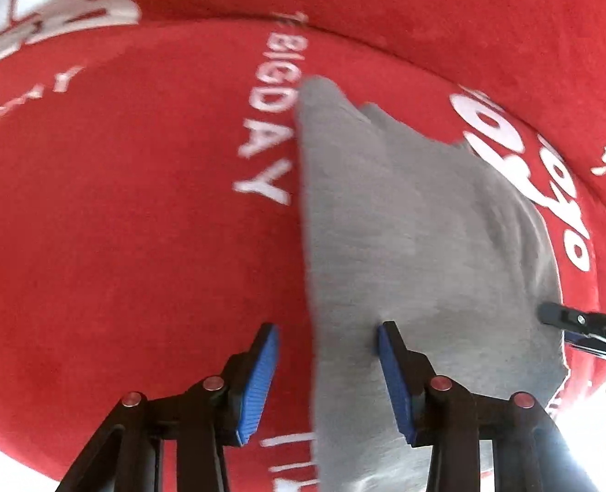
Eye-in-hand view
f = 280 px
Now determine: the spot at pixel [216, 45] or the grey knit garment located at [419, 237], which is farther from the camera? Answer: The spot at pixel [216, 45]
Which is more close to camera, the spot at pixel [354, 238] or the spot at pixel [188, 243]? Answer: The spot at pixel [354, 238]
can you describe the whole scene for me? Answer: a piece of grey fabric, probably a garment, is lying on a red surface with white lettering on it. black gripper fingers with blue pads reach in from the bottom, and another black gripper tip is at the right edge by the fabric. bright white areas show at the bottom corners.
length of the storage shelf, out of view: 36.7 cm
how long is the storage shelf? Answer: 36.7 cm
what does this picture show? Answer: it shows grey fabric spread on a red cloth with white lettering, with black and blue gripper fingers close to it.
